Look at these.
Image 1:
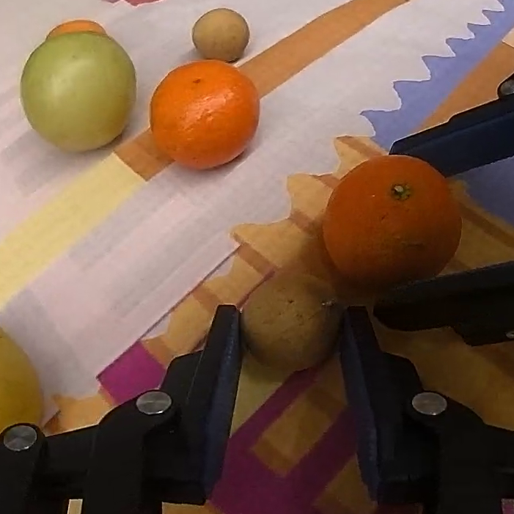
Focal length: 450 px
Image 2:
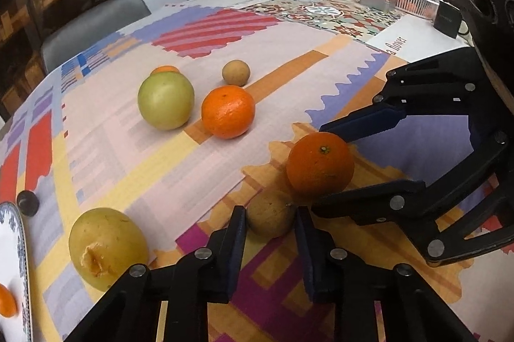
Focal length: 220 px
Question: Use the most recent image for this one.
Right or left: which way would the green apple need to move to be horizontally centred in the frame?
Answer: right

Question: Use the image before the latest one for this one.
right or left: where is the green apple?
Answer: left

